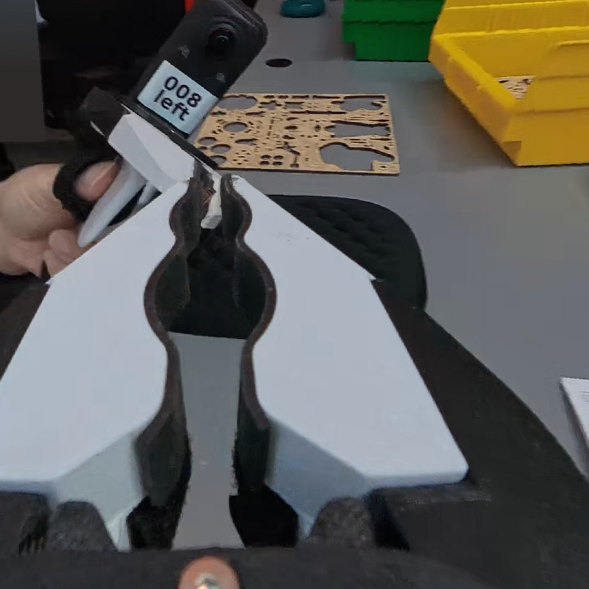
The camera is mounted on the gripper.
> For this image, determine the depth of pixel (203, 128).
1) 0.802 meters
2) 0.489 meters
2
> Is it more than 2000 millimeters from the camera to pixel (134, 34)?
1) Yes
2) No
2
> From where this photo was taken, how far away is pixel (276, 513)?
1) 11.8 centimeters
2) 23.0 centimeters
2
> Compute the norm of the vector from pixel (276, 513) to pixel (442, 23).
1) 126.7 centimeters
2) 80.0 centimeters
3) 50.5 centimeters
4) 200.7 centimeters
3
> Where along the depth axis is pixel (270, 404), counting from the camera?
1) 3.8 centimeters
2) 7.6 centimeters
2
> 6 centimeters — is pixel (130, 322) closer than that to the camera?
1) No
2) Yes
1
